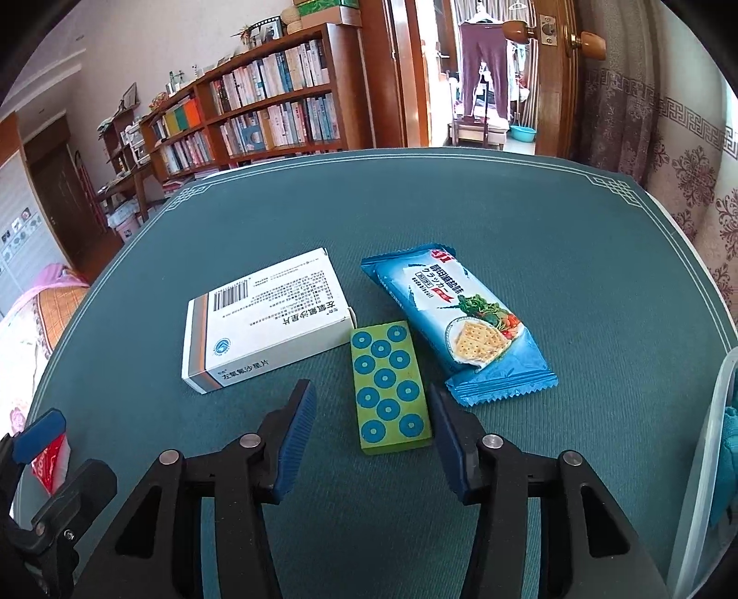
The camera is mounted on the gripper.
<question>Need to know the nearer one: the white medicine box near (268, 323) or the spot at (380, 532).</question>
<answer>The spot at (380, 532).</answer>
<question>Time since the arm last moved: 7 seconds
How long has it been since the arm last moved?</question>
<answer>7 seconds</answer>
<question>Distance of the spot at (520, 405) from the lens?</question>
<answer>About 0.116 metres.</answer>
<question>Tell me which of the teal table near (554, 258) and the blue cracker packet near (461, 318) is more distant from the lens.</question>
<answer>The teal table.</answer>
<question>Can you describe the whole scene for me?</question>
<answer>Black gripper fingers reach over a dark green table that holds a white box, a green block with blue circles and a blue snack packet. Behind the table are wooden shelves full of books, an open doorway with clothes hanging beyond it, and patterned curtains on the right.</answer>
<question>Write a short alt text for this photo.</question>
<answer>A gripper reaches toward a few small packaged items on a dark green table in a home.</answer>
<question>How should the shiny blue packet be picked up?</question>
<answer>Grip it gently so the food inside doesn't get crushed.</answer>
